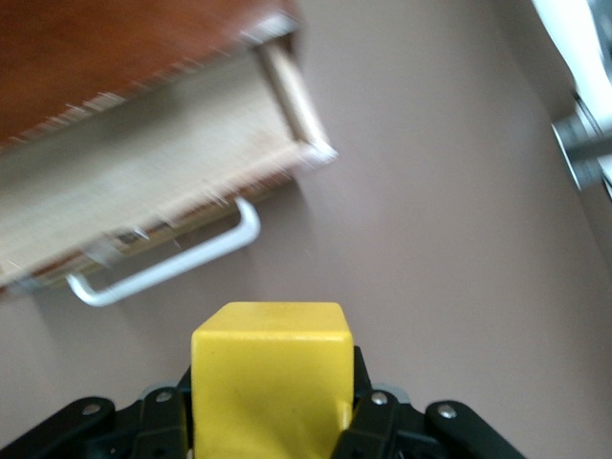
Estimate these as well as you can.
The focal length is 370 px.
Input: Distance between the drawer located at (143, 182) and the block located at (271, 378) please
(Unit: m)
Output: 0.290 meters
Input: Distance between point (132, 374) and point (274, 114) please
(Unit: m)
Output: 0.383 meters
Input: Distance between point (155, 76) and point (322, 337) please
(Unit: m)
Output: 0.240 meters
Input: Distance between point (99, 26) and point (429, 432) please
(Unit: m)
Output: 0.316 meters
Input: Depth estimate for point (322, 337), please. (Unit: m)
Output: 0.114 meters
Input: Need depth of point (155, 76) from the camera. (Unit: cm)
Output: 26.7 centimeters
